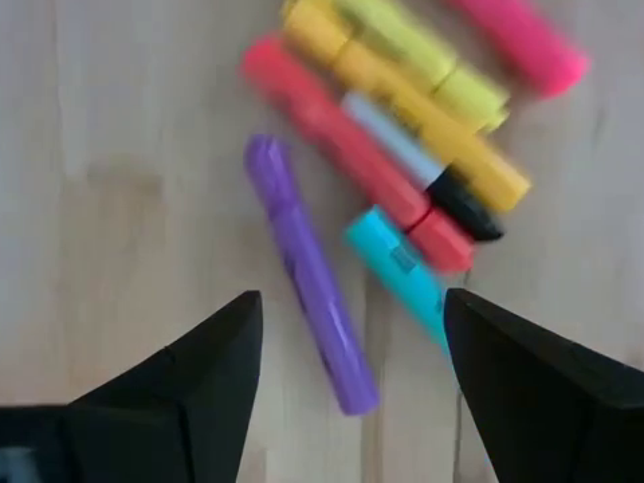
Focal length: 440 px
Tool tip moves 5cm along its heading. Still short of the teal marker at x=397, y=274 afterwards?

yes

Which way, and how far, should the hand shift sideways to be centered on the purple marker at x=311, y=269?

Roughly 1.4cm left.

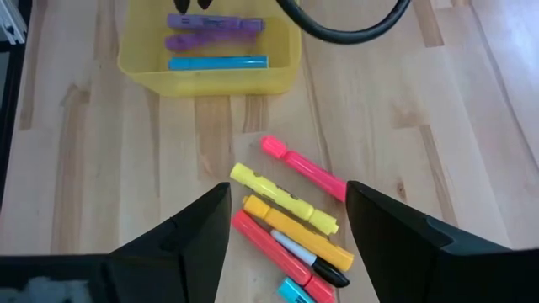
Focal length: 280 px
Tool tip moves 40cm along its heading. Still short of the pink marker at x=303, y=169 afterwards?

no

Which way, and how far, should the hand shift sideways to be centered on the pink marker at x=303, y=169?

Roughly 2.6cm right.

